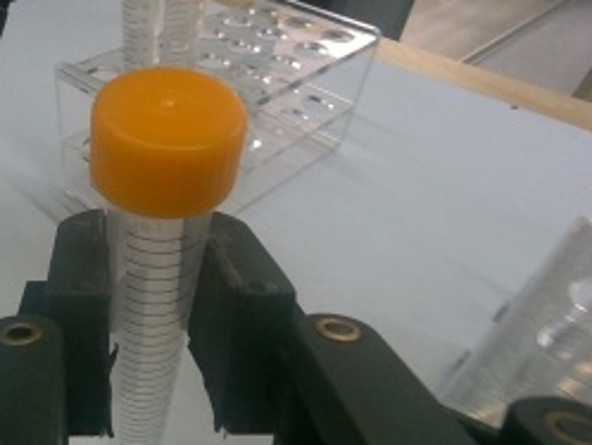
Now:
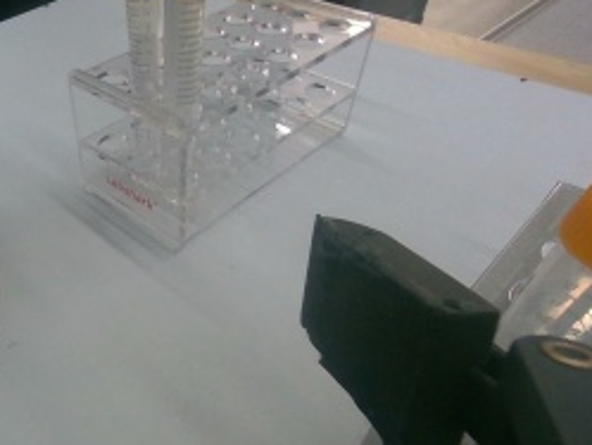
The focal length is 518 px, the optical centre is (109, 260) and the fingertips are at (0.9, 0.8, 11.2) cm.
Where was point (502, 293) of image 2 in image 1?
[533, 337]
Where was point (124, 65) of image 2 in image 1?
[116, 61]
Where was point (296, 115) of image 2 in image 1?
[291, 128]
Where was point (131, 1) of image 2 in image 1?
out of view
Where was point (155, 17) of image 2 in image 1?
[153, 12]
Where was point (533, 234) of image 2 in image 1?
[560, 273]
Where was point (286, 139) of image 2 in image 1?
[281, 152]
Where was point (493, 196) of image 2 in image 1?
[490, 225]
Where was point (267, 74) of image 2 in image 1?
[268, 82]
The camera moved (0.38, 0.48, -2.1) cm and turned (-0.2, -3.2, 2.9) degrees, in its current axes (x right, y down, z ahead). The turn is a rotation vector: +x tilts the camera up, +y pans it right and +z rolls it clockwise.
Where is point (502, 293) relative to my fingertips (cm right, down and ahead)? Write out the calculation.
Match in image 1: (533, 337)
Lens distortion: small
Without the rotation = (533, 337) rotated by (0.2, 3.2, -2.9) degrees = (587, 316)
Shift in x = 587 - 502 = 85 px
Pixels from centre = 587 - 109 = 478 px
Depth = (focal length * move right - pixels from centre * move ahead) / shift = (518 * 0.38 - 478 * (-2.1)) / 85 = (196.84 - (-1003.8)) / 85 = 1200.64 / 85 = 14.1 cm
Right of the camera = (x - centre x) * depth / focal length = (502 - 109) * 14.1 / 518 = 10.7 cm
Down from the camera = (y - centre y) * depth / focal length = (293 - 260) * 14.1 / 518 = 0.9 cm
Offset = (right, down, depth) - fingertips = (10.7, 0.9, 14.1) - (0.9, 0.8, 11.2) = (9.8, 0.1, 2.9) cm
Between the fingers? no
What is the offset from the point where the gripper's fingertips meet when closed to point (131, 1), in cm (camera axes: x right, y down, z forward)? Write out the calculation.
Match in image 1: out of view, so can't triangulate
Estimated depth: about 24.1 cm
Right of the camera: about 1.0 cm
Down from the camera: about -12.2 cm
Offset = (right, down, depth) - fingertips = (1.0, -12.2, 24.1) - (0.9, 0.8, 11.2) = (0.1, -13.0, 12.9) cm
Between the fingers? no
